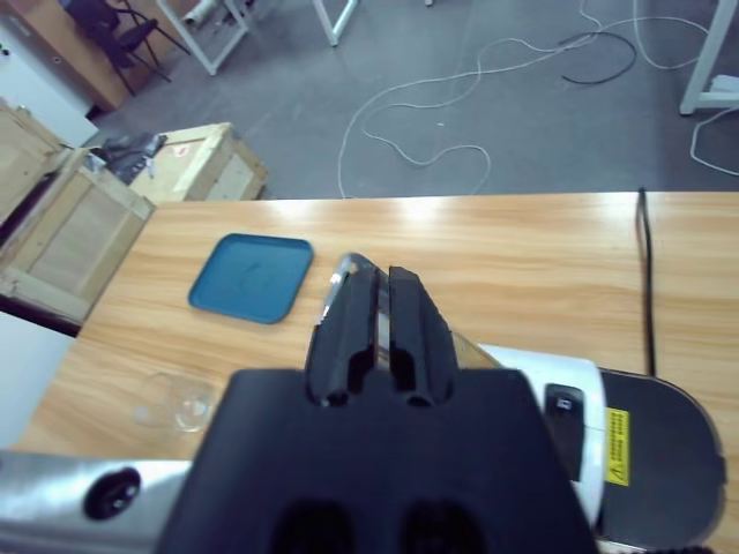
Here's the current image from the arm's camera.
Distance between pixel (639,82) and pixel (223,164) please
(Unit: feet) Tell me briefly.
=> Estimated: 6.3 feet.
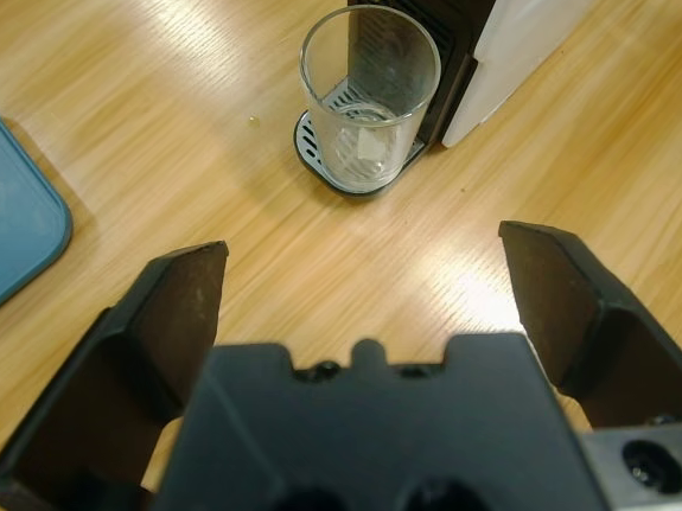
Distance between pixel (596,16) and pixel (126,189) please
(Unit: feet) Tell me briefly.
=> Estimated: 1.5 feet.
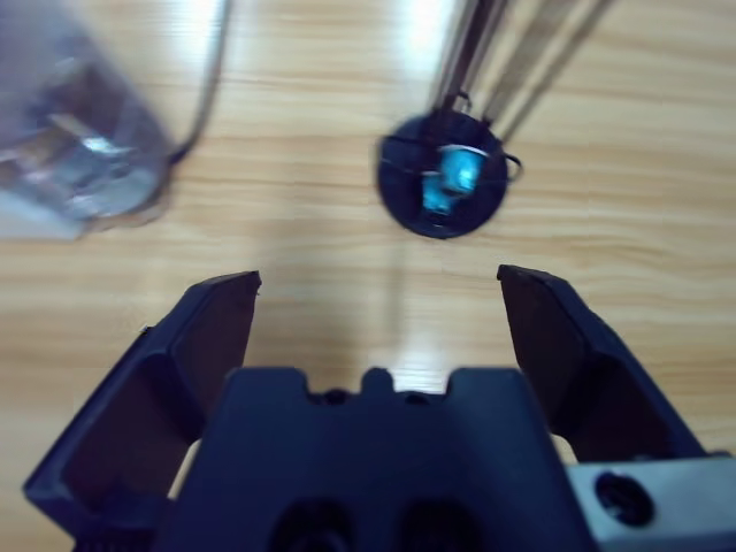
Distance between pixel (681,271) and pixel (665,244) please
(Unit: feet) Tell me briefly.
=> Estimated: 0.1 feet.
